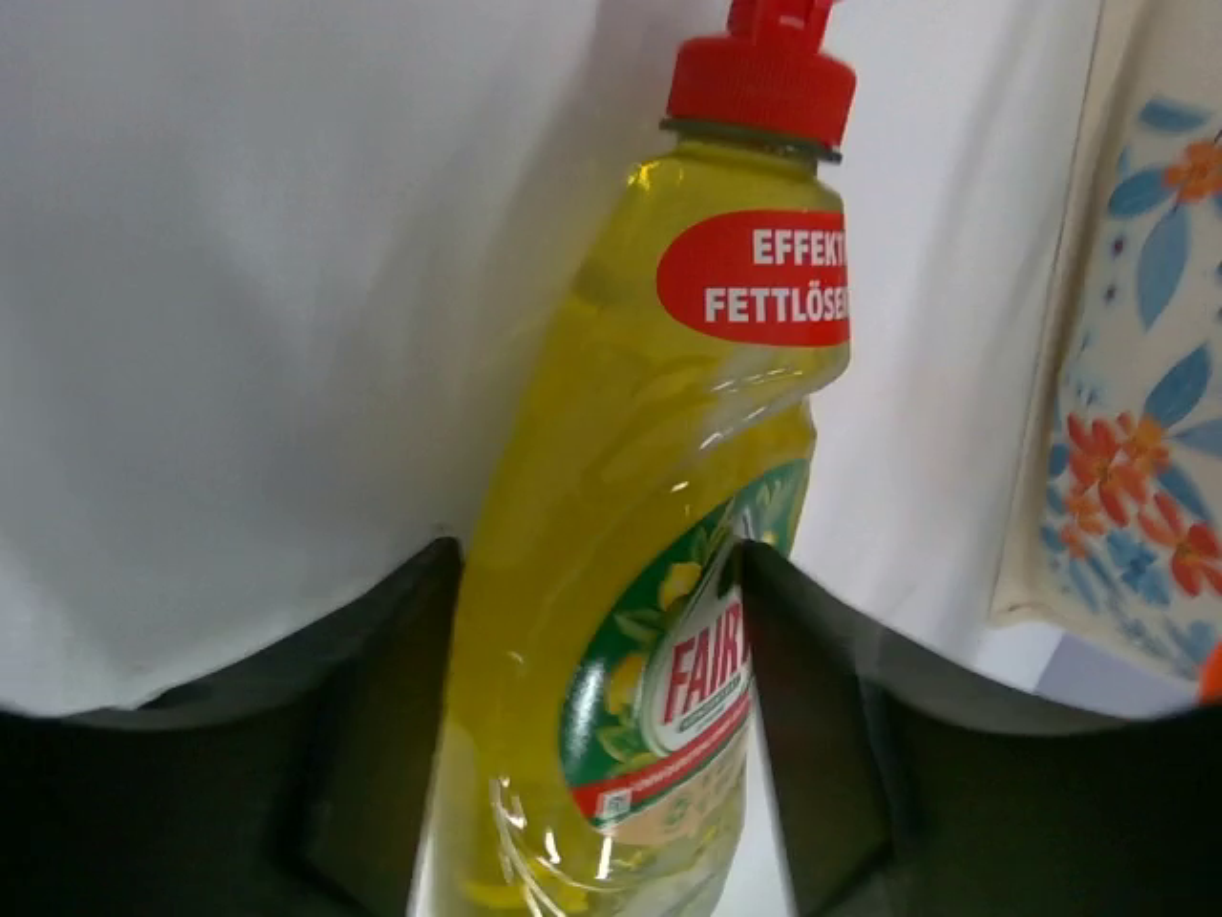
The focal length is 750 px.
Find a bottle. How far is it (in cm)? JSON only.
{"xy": [592, 765], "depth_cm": 13.6}
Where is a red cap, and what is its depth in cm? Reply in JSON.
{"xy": [760, 75], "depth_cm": 11.5}
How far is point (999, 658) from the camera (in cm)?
45.3
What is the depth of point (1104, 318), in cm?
26.1
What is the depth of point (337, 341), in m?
0.121
